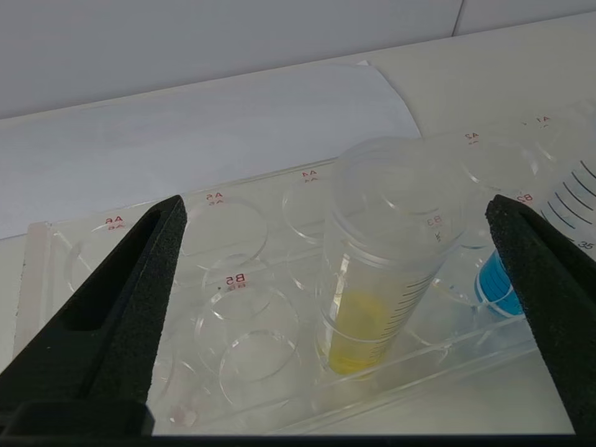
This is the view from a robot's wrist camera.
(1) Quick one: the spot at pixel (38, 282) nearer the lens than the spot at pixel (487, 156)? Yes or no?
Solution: yes
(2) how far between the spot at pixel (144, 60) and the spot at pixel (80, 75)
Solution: 1.8 in
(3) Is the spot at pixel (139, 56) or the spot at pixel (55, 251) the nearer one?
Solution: the spot at pixel (55, 251)
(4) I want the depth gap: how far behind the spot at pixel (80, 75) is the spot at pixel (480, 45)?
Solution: 2.4 in
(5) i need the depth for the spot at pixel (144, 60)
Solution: 11.6 in
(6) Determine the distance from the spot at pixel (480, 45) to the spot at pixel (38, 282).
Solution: 14.9 in
